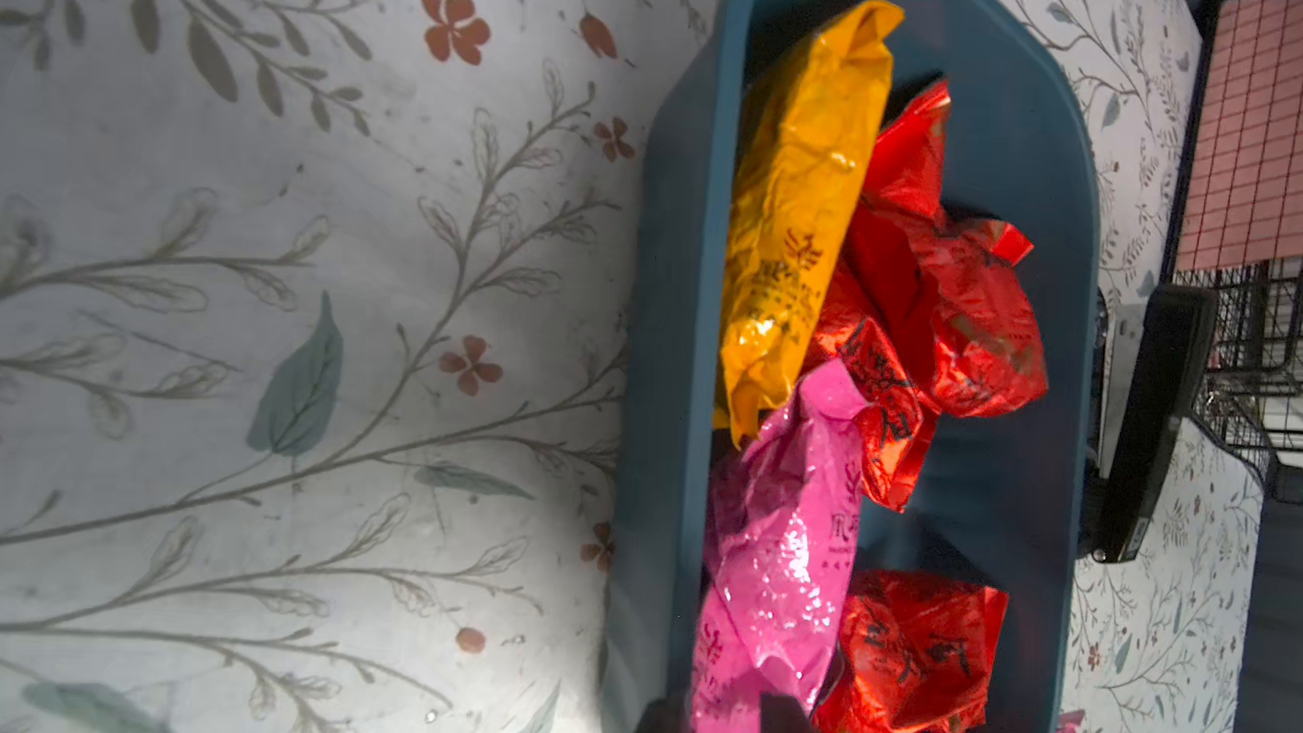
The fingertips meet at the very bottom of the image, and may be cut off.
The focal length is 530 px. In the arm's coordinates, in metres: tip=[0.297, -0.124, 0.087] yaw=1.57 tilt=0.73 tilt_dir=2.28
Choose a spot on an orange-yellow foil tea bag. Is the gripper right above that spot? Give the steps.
Orange-yellow foil tea bag: pixel (812, 110)
Where the gripper would land: (575, 603)
Gap right in the image ≈ 0.036 m
Gap up in the image ≈ 0.119 m
Image right, in the arm's axes = (cos(yaw), sin(yaw)) = (cos(1.57), sin(1.57)) = (0.001, 1.000)
Image up, in the arm's axes = (-sin(yaw), cos(yaw)) = (-1.000, 0.001)
Move = gap right * image right + gap up * image up = 0.036 * (0.001, 1.000) + 0.119 * (-1.000, 0.001) = (-0.119, 0.036) m
Goal = tip + move = (0.297, -0.124) + (-0.119, 0.036) = (0.178, -0.088) m
Distance to move = sqrt((-0.119)^2 + 0.036^2) = 0.124 m
Lined up (within 0.02 m)? 0.124 >= 0.02, so no
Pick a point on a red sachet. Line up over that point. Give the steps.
Red sachet: pixel (921, 624)
Where the gripper would land: (575, 603)
Gap right in the image ≈ 0.106 m
Gap up in the image ≈ -0.014 m
Image right, in the arm's axes = (cos(yaw), sin(yaw)) = (cos(1.57), sin(1.57)) = (0.001, 1.000)
Image up, in the arm's axes = (-sin(yaw), cos(yaw)) = (-1.000, 0.001)
Move = gap right * image right + gap up * image up = 0.106 * (0.001, 1.000) + (-0.014) * (-1.000, 0.001) = (0.014, 0.106) m
Goal = tip + move = (0.297, -0.124) + (0.014, 0.106) = (0.311, -0.018) m
Distance to move = sqrt(0.014^2 + 0.106^2) = 0.107 m
Lined up before moving (within 0.02 m)? 0.107 >= 0.02, so no
